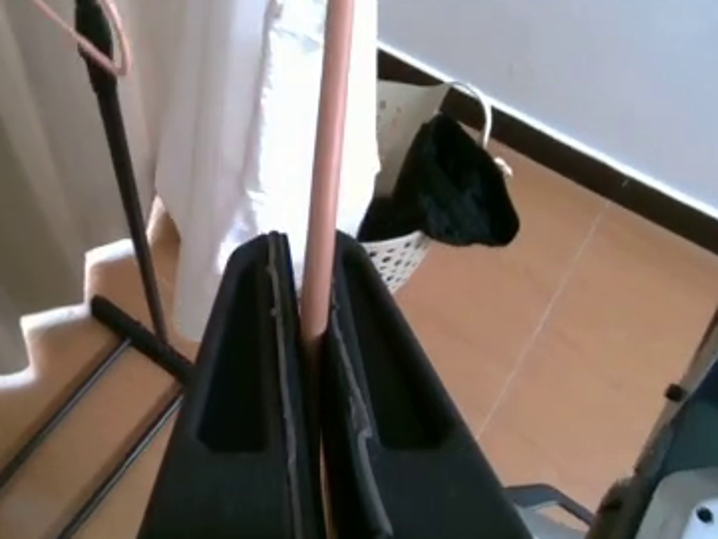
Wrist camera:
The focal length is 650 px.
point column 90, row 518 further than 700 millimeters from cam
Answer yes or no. Yes
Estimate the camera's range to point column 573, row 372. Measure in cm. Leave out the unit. 143.6
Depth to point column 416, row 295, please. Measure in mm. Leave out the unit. 1481
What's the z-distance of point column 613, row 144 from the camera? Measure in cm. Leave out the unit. 160.7
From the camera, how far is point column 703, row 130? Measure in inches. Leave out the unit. 58.4
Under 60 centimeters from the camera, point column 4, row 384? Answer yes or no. No
